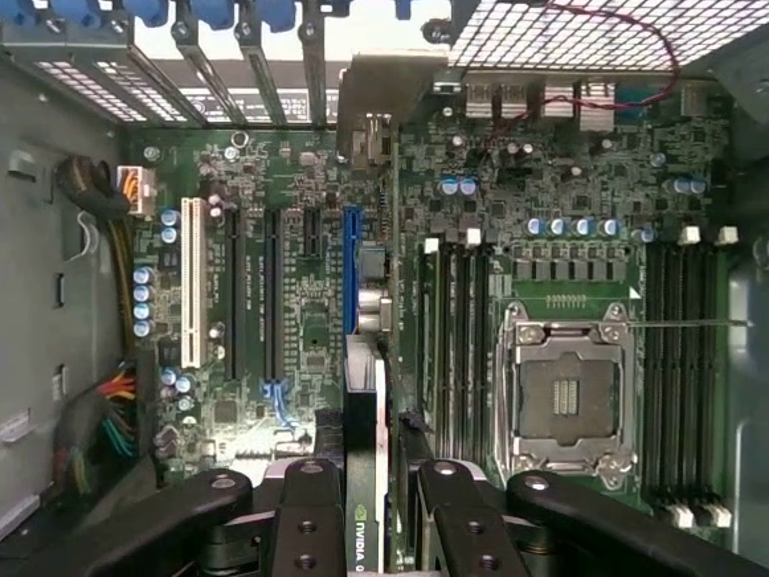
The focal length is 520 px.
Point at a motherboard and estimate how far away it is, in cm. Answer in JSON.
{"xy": [532, 266], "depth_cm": 27.7}
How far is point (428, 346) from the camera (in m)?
0.28
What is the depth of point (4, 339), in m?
0.18
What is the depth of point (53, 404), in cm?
21.2
